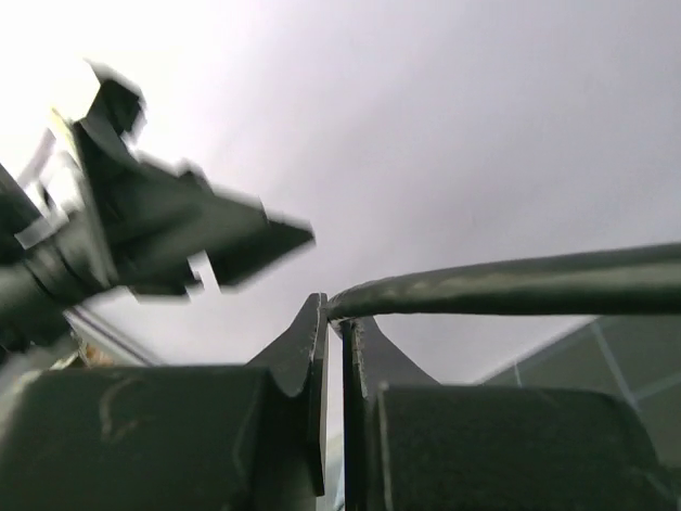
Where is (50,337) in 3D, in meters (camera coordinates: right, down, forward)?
(-0.199, 0.057, 0.291)

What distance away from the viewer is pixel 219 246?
0.219m

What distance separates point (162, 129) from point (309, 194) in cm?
20.4

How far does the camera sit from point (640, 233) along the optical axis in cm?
47.9

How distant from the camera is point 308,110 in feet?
1.619

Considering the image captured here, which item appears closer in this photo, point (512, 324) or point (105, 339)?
point (512, 324)

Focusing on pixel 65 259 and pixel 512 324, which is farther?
pixel 512 324

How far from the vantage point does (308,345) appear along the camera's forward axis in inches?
3.75

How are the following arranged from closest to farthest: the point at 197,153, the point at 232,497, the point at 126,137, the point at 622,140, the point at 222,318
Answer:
1. the point at 232,497
2. the point at 126,137
3. the point at 622,140
4. the point at 197,153
5. the point at 222,318

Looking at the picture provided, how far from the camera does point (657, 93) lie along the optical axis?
41.8cm

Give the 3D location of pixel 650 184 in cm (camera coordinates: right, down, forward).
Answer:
(34.1, -7.8, 45.9)

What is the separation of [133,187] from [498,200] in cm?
41.2

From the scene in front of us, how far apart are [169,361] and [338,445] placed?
13.32 inches

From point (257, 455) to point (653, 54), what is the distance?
1.719 feet

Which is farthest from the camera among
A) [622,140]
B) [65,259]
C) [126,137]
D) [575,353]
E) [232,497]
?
[575,353]

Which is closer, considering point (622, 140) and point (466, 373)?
point (622, 140)

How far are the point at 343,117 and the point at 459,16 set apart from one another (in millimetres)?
158

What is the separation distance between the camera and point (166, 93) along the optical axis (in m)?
0.513

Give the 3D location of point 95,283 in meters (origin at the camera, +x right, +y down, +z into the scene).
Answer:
(-0.153, 0.018, 0.265)

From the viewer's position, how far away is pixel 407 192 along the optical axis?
1.725 ft

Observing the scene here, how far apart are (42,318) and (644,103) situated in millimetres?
561

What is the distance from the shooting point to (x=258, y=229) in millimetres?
218

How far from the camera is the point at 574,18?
1.320 feet
